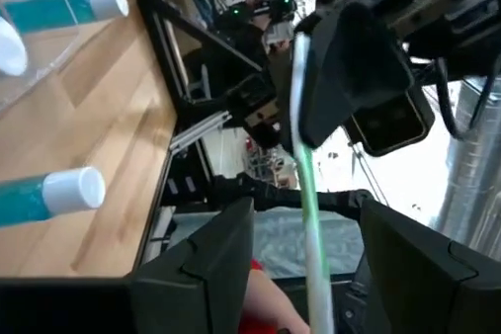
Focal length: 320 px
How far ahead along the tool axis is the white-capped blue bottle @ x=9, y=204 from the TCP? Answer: 2.4 in
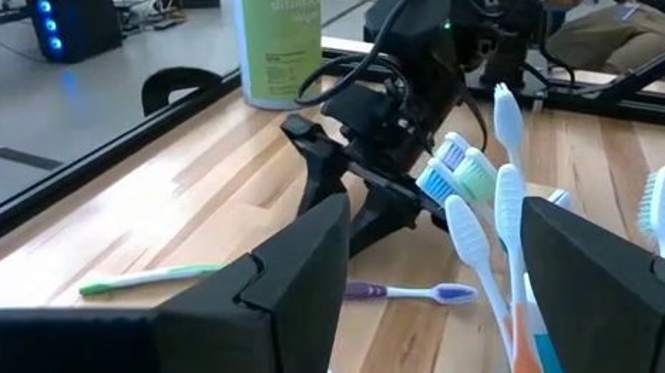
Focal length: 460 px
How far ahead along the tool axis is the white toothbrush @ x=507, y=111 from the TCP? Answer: 4.9 in
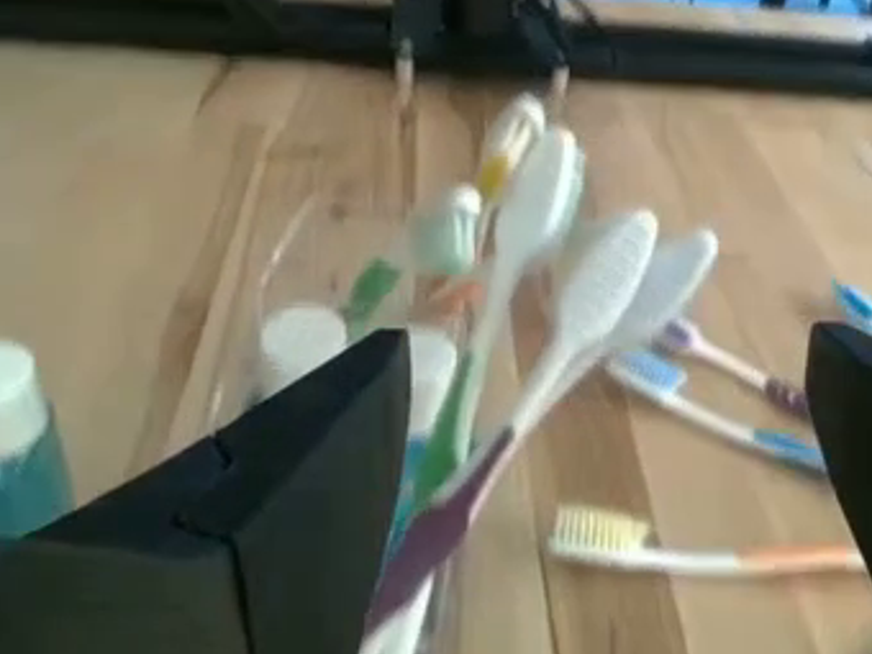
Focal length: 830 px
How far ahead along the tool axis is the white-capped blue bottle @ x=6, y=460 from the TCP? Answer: 3.0 in
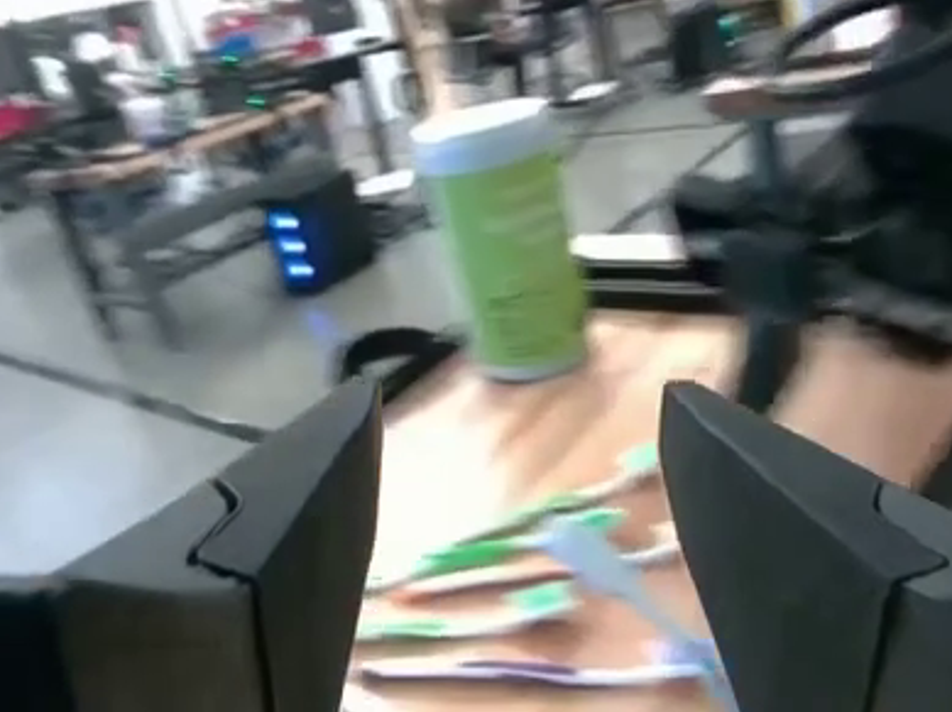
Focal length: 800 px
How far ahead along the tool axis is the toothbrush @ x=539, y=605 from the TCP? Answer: 10.6 in
